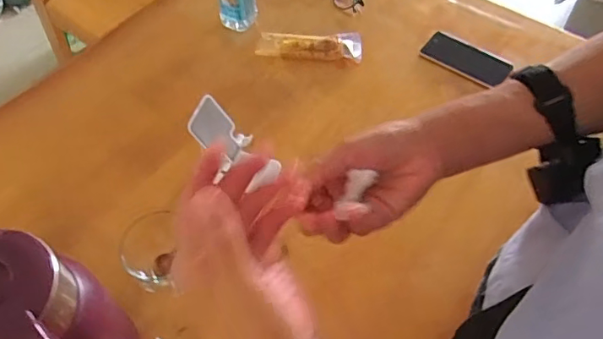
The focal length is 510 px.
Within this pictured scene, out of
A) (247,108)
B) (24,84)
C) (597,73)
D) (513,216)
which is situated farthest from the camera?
(24,84)

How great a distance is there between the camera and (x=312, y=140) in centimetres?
83.1

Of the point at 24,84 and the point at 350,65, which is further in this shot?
the point at 24,84

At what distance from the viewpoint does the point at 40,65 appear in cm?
239.3

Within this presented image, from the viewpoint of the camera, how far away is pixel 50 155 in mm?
828

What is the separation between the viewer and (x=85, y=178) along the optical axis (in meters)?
0.792

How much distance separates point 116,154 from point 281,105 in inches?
11.01

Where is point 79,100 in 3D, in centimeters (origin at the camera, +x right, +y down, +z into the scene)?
(-37.6, -11.8, 87.4)

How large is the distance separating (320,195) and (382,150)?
0.222 feet

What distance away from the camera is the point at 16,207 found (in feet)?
2.502

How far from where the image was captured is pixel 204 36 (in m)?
0.956

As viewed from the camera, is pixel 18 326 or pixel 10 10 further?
pixel 10 10

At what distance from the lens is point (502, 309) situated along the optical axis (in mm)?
421

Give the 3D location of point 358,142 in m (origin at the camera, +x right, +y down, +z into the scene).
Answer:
(0.046, -0.022, 0.409)

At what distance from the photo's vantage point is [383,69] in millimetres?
926

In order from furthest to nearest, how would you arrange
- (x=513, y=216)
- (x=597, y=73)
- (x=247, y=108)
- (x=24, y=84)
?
(x=24, y=84) > (x=247, y=108) > (x=513, y=216) > (x=597, y=73)

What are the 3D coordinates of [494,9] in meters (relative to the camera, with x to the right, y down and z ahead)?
(0.398, -0.329, 1.045)

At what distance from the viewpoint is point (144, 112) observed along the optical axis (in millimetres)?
854

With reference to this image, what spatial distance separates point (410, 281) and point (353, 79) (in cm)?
38.5

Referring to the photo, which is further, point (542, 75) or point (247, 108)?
point (247, 108)

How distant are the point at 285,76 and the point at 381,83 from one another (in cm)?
17.2

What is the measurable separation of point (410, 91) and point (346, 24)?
0.668 feet

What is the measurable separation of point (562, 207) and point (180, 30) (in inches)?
29.63
